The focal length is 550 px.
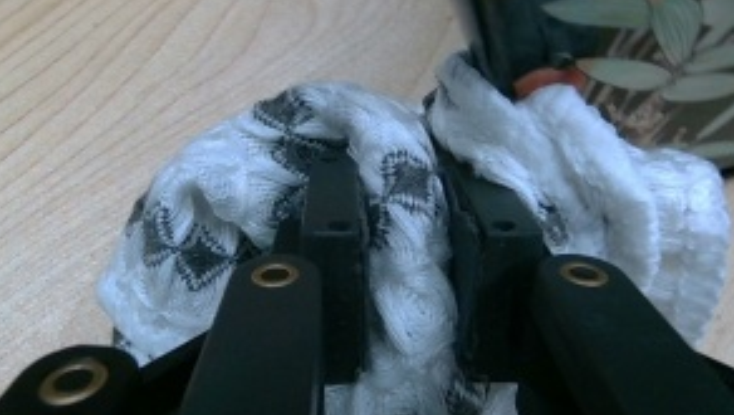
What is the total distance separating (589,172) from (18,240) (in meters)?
0.116

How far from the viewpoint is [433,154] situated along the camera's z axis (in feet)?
0.290

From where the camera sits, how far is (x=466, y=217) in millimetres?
82

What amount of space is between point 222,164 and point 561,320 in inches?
2.21

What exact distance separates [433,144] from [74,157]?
3.45 inches

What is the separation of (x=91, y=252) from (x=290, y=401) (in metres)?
0.085

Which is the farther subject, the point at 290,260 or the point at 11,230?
the point at 11,230

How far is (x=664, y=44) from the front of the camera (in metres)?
0.080

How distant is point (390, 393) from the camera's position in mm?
85

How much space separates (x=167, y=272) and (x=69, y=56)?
0.079 metres

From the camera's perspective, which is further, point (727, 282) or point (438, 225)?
point (727, 282)

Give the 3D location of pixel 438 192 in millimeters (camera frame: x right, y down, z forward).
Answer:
(11, -2, 88)

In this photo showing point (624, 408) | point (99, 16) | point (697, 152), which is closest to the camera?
point (624, 408)

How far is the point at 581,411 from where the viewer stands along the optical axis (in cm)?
6.2

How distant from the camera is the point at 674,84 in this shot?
0.294 feet

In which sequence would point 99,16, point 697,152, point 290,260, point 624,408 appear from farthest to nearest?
1. point 99,16
2. point 697,152
3. point 290,260
4. point 624,408

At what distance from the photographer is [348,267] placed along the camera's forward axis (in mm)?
77

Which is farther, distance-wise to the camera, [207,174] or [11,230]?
[11,230]

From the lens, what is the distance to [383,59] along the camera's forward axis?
142 millimetres

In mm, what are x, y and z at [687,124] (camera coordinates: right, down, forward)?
(60, -16, 102)

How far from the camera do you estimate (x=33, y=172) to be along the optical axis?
0.124m

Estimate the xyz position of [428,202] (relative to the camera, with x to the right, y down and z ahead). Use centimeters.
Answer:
(1.0, -0.1, 8.6)

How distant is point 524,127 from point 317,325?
41 mm
